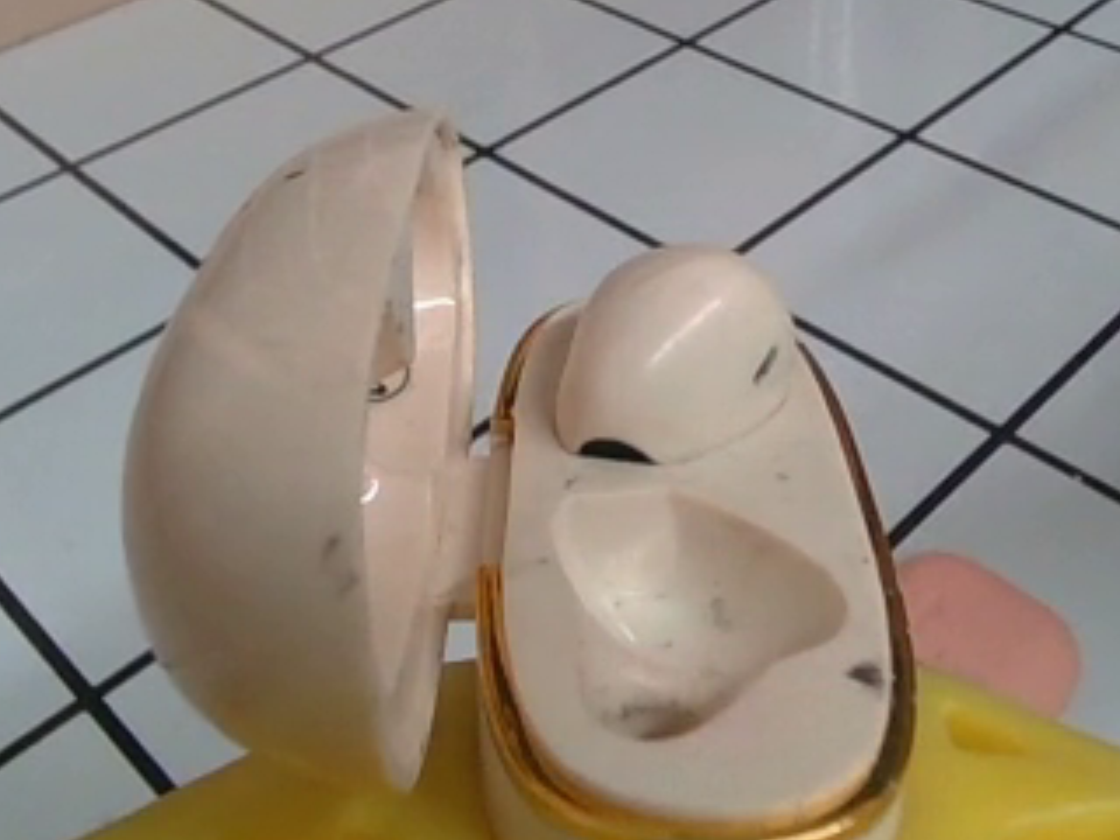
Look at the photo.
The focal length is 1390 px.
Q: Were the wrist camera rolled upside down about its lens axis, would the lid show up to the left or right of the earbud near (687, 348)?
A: Right.
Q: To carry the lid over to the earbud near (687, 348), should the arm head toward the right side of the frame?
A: Yes.
